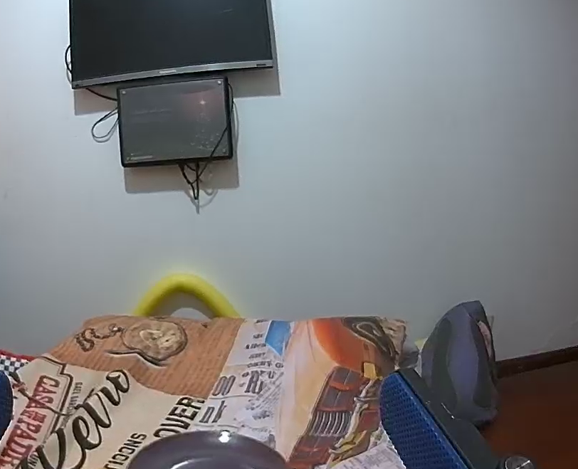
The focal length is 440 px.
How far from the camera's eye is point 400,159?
1.594m

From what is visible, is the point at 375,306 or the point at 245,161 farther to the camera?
the point at 375,306

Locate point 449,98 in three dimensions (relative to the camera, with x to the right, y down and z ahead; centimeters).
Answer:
(64.2, -51.9, 158.0)

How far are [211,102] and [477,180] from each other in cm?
105.7

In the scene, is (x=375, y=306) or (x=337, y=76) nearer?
(x=337, y=76)

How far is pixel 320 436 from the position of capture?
22.37 inches

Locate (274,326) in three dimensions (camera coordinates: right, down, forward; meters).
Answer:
(-0.027, 0.183, 0.870)

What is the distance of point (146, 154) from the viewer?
1.433 metres

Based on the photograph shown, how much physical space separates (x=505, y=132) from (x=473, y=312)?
2.373ft

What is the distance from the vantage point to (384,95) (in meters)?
1.557

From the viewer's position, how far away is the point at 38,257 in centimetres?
151.8

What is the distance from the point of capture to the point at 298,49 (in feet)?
4.943

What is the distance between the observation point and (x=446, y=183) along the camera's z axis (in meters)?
1.624

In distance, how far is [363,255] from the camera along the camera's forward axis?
1632 millimetres

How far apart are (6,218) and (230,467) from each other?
148.7 cm

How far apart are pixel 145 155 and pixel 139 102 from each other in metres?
0.188

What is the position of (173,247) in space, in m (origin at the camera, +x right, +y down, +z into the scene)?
(-0.420, 0.046, 1.567)

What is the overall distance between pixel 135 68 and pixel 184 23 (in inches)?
9.31

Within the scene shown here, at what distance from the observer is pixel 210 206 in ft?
5.110

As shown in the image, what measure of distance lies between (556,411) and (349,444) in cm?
142.5
